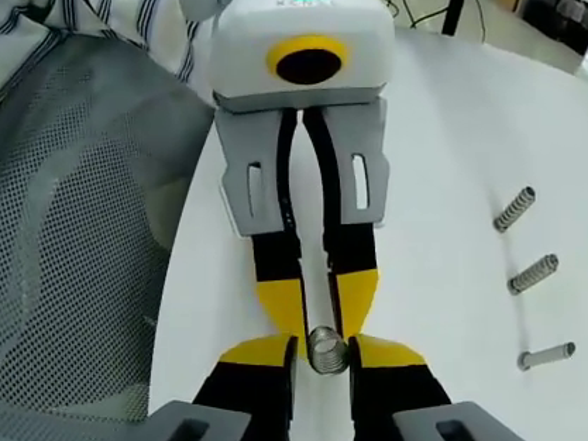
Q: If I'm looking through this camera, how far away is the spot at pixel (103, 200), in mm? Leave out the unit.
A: 223
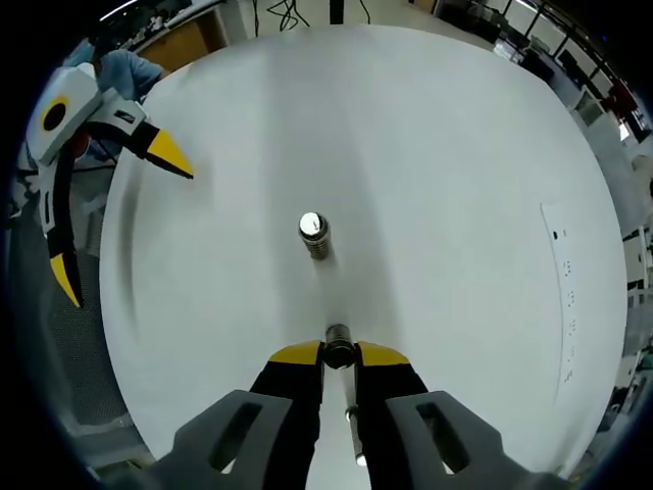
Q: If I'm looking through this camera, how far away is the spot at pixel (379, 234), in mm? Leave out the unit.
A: 161
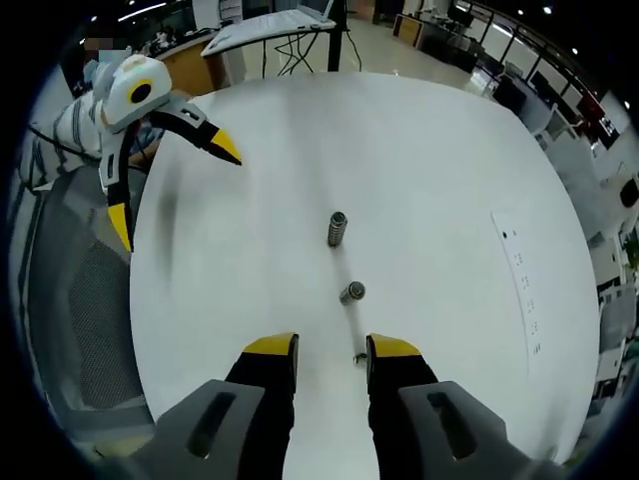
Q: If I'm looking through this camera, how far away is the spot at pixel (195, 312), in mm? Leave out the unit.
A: 197
